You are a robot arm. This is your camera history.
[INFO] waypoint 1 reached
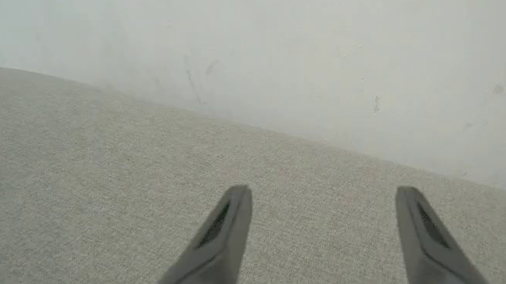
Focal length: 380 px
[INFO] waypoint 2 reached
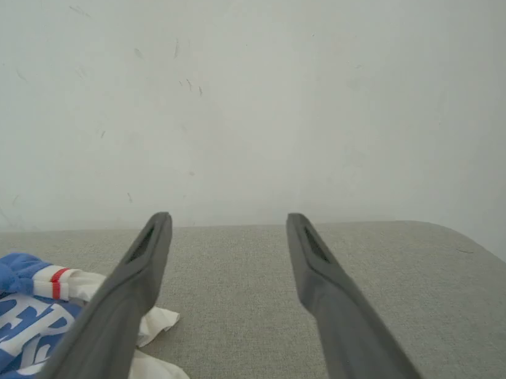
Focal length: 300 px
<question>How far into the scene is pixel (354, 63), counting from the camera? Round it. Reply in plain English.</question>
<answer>Pixel (354, 63) lies at roughly 52 cm from the camera.</answer>
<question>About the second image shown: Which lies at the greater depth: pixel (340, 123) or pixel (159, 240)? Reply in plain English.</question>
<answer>In terms of distance to the camera, between pixel (340, 123) and pixel (159, 240) the larger belongs to pixel (340, 123).</answer>
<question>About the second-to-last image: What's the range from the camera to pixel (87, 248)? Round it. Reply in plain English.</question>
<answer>The image puts pixel (87, 248) at a depth of 22 cm.</answer>
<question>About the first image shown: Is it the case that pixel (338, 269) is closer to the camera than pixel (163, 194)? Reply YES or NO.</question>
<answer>YES</answer>
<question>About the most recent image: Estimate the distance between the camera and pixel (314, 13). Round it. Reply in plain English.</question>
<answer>The image puts pixel (314, 13) at a depth of 48 cm.</answer>
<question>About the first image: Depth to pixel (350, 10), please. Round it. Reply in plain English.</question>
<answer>The estimated depth of pixel (350, 10) from the camera is 41 cm.</answer>
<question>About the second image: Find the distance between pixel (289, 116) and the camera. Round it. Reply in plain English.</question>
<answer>From the look of it, pixel (289, 116) is 55 cm from the camera.</answer>
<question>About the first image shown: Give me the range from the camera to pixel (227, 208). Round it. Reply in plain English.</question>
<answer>The z-distance from the camera to pixel (227, 208) is 10 cm.</answer>
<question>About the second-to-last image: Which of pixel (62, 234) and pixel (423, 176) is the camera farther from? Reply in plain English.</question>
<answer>Comparing how far pixel (62, 234) and pixel (423, 176) are from the camera, the farther is pixel (423, 176).</answer>
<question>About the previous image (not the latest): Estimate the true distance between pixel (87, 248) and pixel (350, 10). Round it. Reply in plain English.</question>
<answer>The distance separating pixel (87, 248) and pixel (350, 10) is roughly 33 cm.</answer>
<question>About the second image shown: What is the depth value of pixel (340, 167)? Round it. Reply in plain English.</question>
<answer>Relative to the camera, pixel (340, 167) sits at a depth of 60 cm.</answer>
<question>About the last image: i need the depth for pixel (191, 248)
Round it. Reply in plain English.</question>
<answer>Looking through the camera, pixel (191, 248) is about 41 cm away.</answer>
